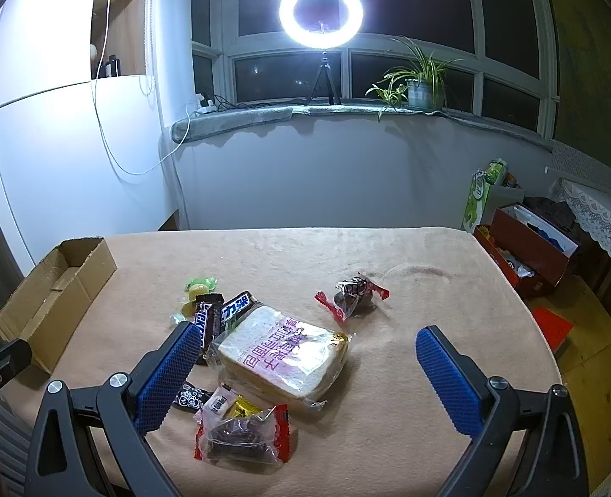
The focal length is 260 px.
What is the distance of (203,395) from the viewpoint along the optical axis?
211mm

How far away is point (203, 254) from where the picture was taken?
420 millimetres

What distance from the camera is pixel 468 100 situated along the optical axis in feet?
4.154

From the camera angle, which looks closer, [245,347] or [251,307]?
[245,347]

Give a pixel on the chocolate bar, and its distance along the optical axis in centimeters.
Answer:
(216, 314), 26.8 centimeters

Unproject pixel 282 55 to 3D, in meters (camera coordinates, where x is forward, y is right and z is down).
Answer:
(1.227, -0.137, -1.137)

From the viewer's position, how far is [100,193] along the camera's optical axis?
0.502m

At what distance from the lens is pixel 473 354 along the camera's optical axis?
0.231 m

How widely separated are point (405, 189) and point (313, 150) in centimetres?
34.4

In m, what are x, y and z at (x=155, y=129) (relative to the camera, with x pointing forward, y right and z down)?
(0.713, -0.508, -0.404)

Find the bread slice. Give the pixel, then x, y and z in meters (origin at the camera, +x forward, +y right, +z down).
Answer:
(284,357), at (0.217, -0.019, 0.096)

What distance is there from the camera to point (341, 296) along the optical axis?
300mm

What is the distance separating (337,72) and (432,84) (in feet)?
2.764

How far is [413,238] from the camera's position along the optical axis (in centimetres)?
43.2

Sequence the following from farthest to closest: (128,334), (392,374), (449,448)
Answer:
(128,334) > (392,374) > (449,448)

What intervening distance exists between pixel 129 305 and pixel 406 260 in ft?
1.397

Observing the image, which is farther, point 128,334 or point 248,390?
point 128,334

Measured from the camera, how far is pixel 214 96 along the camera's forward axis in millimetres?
1091

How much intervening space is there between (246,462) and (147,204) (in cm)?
79.1
